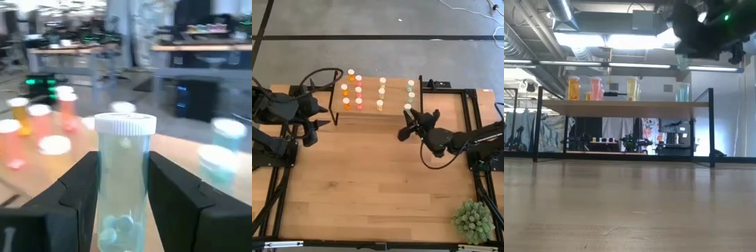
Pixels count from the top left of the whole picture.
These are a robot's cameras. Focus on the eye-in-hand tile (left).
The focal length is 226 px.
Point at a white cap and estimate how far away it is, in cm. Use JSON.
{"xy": [125, 124], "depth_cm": 9.3}
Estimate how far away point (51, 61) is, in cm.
392.7
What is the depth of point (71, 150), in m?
0.32
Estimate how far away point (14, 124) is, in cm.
27.5
